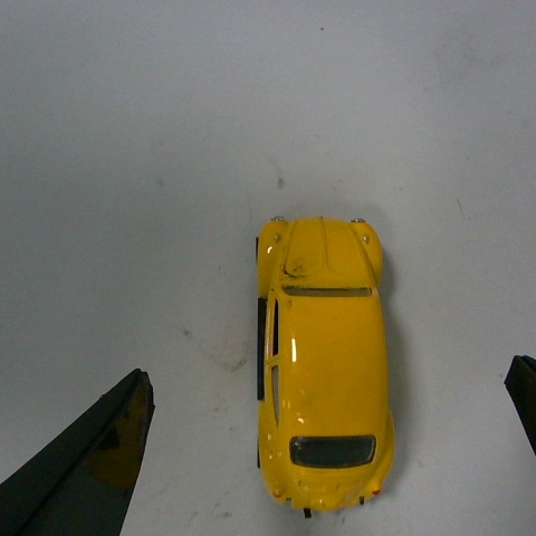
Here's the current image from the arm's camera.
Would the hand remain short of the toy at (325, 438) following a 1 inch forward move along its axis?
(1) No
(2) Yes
(1)
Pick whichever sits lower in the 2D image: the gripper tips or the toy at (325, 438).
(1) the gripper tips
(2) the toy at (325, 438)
(2)
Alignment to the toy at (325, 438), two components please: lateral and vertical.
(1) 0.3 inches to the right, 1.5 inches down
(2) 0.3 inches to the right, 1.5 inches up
(1)
